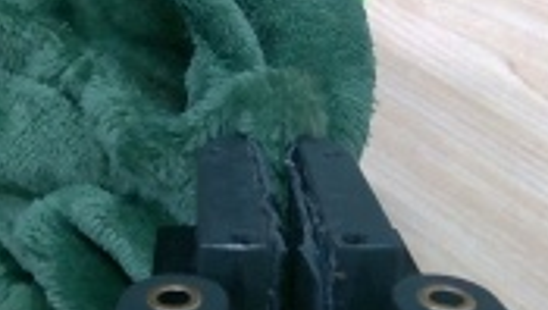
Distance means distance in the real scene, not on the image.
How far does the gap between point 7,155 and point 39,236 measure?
0.102 feet

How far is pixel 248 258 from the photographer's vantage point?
3.05 inches

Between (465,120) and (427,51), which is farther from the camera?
(427,51)

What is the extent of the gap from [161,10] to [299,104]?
0.045m

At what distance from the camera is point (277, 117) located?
0.104 meters

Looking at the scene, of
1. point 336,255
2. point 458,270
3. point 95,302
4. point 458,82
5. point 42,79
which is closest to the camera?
point 336,255

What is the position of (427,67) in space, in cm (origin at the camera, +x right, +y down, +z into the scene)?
(5.5, -3.2, 25.5)

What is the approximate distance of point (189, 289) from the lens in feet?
0.234

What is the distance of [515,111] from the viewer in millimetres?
241

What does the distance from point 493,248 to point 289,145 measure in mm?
123

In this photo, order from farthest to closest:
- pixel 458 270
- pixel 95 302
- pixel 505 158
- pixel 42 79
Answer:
1. pixel 505 158
2. pixel 458 270
3. pixel 42 79
4. pixel 95 302

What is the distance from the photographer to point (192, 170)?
104mm

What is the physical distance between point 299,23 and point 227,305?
0.073 metres

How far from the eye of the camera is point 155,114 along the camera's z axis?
0.380ft

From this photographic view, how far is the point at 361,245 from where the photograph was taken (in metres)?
0.078

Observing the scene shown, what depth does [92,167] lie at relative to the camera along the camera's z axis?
0.124m

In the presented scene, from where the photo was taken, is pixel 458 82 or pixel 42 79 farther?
pixel 458 82

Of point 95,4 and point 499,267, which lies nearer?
point 95,4

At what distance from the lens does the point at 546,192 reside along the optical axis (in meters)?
0.221

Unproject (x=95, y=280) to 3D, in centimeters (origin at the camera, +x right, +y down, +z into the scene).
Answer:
(-3.0, 2.1, 11.2)

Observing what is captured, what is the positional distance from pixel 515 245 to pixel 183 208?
13.5 cm

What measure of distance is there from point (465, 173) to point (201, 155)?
14.8cm

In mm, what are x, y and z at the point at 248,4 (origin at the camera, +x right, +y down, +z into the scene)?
(-5, -30, 134)
